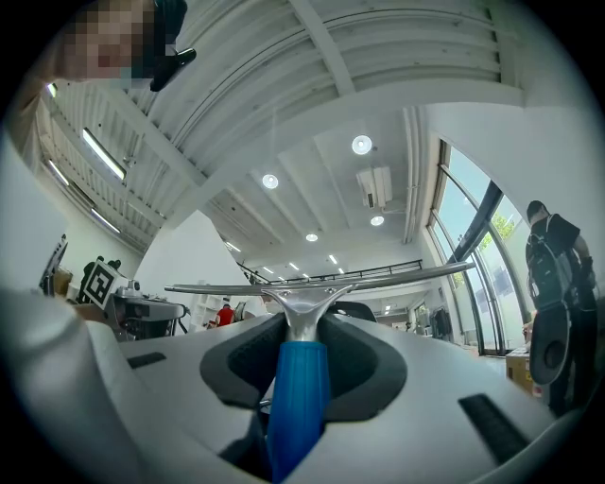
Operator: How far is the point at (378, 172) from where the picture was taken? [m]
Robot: The camera is 3.66 m from the point at (378, 172).
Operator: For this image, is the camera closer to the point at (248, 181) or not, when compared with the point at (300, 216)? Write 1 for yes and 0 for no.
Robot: 1
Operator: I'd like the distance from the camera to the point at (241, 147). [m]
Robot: It's about 1.30 m away.
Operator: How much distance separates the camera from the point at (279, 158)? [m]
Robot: The point at (279, 158) sits about 3.74 m away.
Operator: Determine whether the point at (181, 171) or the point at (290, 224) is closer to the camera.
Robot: The point at (181, 171) is closest.
